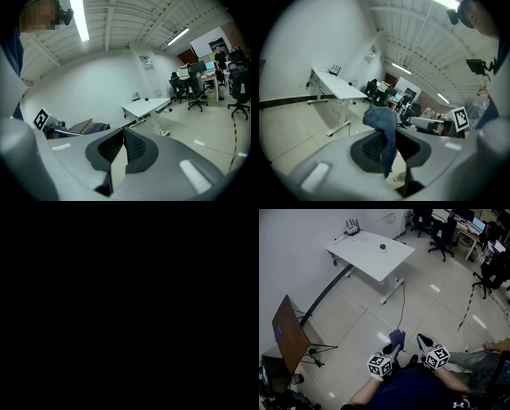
**Which has the larger depth value, the cloth at pixel (x=383, y=125) or the surface at (x=338, y=104)? Reply in plain English.**
Of the pair the cloth at pixel (x=383, y=125) and the surface at (x=338, y=104), the one farther out is the surface at (x=338, y=104).

**If I drew a straight line from the surface at (x=419, y=60) to the cloth at pixel (x=383, y=125), how long would it be? No need to be exact. Reply in plain English.**
The vector from the surface at (x=419, y=60) to the cloth at pixel (x=383, y=125) has a length of 9 ft.

**How far off is the surface at (x=339, y=63) from whoever took this picture? No need to be exact. Reply in plain English.**
By my estimate, the surface at (x=339, y=63) is 4 ft from the camera.

**By what amount is the surface at (x=371, y=98) deeper than the surface at (x=344, y=81)? No need to be exact. Reply in plain English.**
Behind the surface at (x=344, y=81), at a greater camera distance, sits the surface at (x=371, y=98), by 6 ft.

**How far off is the surface at (x=403, y=59) from whoever took this picture? No need to be exact. Reply in plain English.**
Seen from the camera, the surface at (x=403, y=59) lies at a depth of 9 ft.

**Which is nearest the camera out of the surface at (x=433, y=92) and the surface at (x=419, y=60)? Reply in plain English.**
Comparing the surface at (x=433, y=92) with the surface at (x=419, y=60), the nearer to the camera is the surface at (x=419, y=60).

